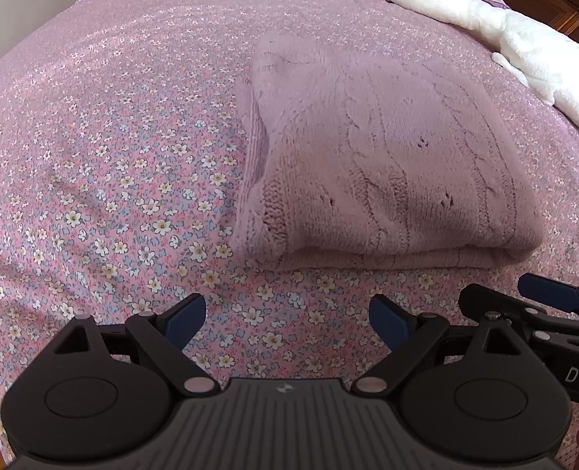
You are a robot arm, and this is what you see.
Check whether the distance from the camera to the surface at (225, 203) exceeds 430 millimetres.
no
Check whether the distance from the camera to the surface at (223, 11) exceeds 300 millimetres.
yes
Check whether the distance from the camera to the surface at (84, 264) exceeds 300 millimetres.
no
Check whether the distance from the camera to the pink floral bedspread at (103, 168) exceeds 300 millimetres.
no
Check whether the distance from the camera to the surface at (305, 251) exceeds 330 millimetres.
no
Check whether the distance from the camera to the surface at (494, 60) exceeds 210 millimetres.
yes
